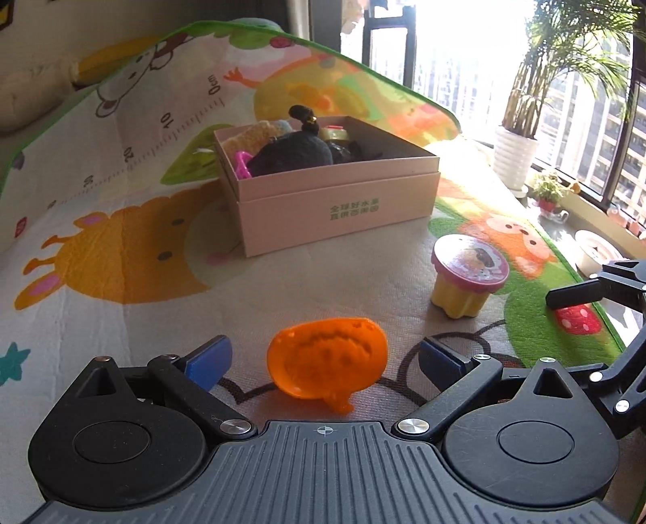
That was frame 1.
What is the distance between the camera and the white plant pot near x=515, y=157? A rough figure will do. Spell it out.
One hundred forty-three centimetres.
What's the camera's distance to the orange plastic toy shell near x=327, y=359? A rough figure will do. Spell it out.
Thirteen centimetres.
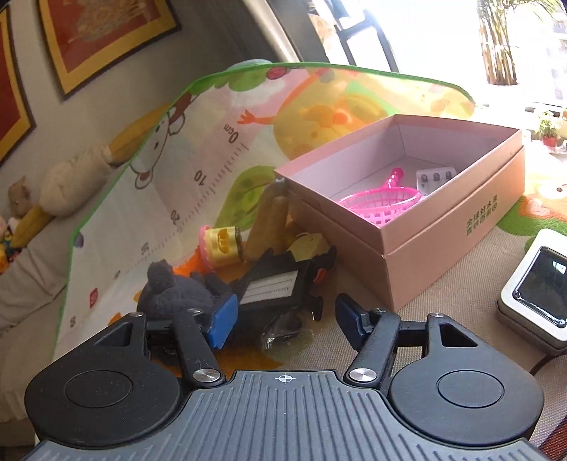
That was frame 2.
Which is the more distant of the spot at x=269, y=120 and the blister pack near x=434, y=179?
The spot at x=269, y=120.
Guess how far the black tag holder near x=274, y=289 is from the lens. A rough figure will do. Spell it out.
Eighteen centimetres.
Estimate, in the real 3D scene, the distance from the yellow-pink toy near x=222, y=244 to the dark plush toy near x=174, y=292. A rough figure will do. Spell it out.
Twelve centimetres.
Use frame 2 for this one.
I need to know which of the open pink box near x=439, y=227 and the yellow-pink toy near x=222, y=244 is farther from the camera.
The yellow-pink toy.
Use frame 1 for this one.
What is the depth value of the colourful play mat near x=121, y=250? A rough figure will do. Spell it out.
Twenty-five centimetres.
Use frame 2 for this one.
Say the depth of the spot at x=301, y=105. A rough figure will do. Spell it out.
Forty-two centimetres.
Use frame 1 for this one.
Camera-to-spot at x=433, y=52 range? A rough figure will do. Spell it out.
Two hundred nine centimetres.
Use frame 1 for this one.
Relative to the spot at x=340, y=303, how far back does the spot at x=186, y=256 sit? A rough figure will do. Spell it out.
Four centimetres.
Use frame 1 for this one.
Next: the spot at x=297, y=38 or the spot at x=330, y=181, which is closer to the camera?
The spot at x=330, y=181.
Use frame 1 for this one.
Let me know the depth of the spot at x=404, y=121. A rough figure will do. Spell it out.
Forty-six centimetres.
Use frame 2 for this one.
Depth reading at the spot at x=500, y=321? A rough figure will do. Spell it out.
Eleven centimetres.
